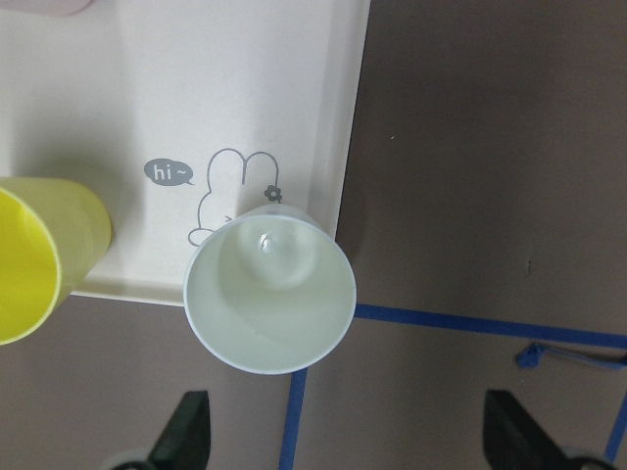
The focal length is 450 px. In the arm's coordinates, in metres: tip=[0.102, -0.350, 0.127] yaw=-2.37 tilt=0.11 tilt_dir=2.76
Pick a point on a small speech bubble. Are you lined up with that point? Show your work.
Small speech bubble: pixel (167, 171)
Going straight down, the gripper lands at: (338, 338)
Offset right in the image ≈ -0.094 m
Offset up in the image ≈ 0.072 m
Image right, in the arm's axes = (cos(yaw), sin(yaw)) = (cos(-2.37), sin(-2.37)) = (-0.717, -0.697)
Image up, in the arm's axes = (-sin(yaw), cos(yaw)) = (0.697, -0.717)
Move = offset right × image right + offset up × image up = -0.094 × (-0.717, -0.697) + 0.072 × (0.697, -0.717) = (0.118, 0.014) m
New position = tip + move = (0.102, -0.350) + (0.118, 0.014) = (0.220, -0.336) m
Distance to move = √(0.118² + 0.014²) = 0.119 m
Lined up (within 0.02 m)? 0.119 ≥ 0.02, so no
